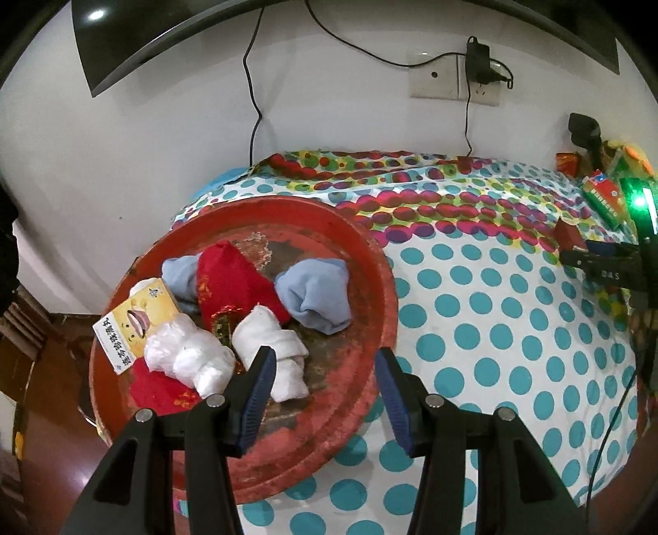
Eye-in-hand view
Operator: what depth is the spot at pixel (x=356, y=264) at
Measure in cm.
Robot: 24.6 centimetres
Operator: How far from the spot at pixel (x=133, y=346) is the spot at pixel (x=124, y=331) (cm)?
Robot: 1.5 centimetres
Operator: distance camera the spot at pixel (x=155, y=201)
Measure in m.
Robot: 0.483 metres
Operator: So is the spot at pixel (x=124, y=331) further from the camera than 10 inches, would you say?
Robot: No
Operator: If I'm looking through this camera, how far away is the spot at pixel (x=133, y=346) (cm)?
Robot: 16.4 centimetres
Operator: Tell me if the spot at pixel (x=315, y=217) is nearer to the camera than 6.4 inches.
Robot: No
